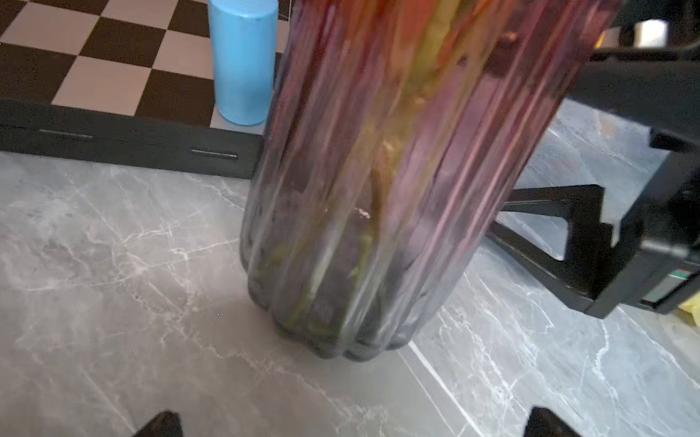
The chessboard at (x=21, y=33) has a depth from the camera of 19 centimetres.
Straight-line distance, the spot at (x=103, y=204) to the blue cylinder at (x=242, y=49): 11 centimetres.
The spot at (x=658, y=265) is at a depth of 14 centimetres.
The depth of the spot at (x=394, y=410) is 17 centimetres.
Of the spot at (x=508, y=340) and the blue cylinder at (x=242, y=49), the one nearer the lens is the blue cylinder at (x=242, y=49).
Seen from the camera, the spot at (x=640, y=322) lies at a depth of 23 centimetres.
